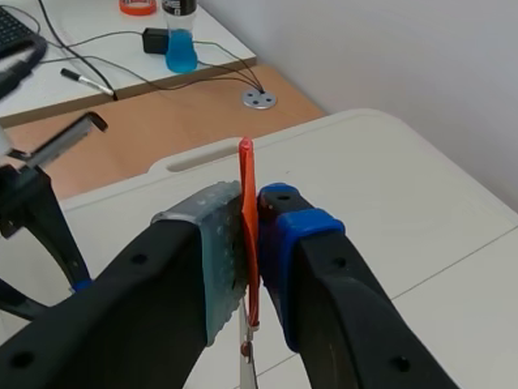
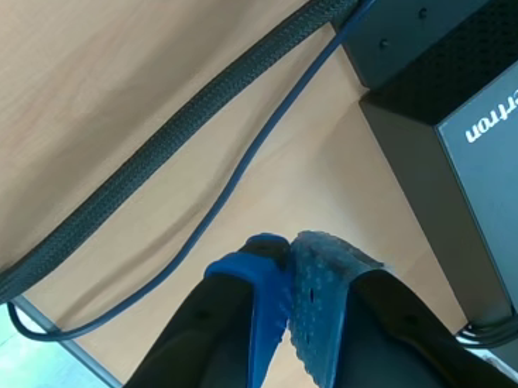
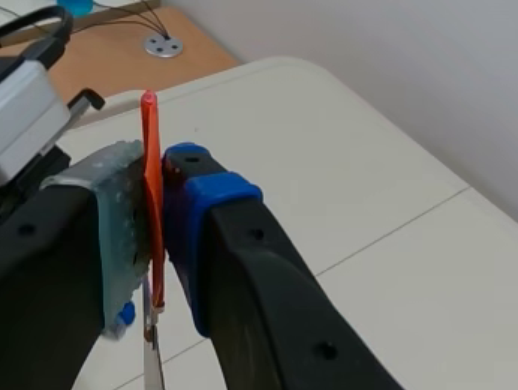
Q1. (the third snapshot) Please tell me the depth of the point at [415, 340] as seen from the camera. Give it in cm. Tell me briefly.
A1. Approximately 48.5 cm.

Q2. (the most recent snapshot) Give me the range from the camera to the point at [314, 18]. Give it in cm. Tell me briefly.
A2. It's 86.2 cm away.

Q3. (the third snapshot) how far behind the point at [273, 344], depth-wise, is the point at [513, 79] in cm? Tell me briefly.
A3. It's 59.2 cm farther away.

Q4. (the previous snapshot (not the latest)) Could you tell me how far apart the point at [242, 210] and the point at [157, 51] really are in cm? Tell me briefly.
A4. Approximately 10.7 cm.

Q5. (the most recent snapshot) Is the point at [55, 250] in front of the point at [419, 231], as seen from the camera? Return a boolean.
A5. True

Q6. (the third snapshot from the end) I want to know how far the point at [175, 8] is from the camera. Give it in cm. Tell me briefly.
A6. It's roughly 103.1 cm from the lens.

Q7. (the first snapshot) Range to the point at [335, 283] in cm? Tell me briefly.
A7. Looks like 8.3 cm.

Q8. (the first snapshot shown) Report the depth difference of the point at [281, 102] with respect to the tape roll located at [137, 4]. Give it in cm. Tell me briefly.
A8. Estimated -23.5 cm.

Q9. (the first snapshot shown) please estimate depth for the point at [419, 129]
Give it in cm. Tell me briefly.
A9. Approximately 84.0 cm.

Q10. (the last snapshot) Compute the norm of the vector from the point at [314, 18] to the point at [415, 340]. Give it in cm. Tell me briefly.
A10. roughly 53.3 cm

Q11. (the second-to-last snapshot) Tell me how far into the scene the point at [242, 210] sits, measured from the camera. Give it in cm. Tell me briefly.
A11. 34.3 cm from the camera.

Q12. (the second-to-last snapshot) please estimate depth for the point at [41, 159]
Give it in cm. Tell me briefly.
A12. The depth is 29.1 cm.

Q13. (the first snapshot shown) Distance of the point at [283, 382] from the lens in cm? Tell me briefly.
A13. I'd say 42.5 cm.

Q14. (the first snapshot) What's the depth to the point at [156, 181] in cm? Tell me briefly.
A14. I'd estimate 58.2 cm.

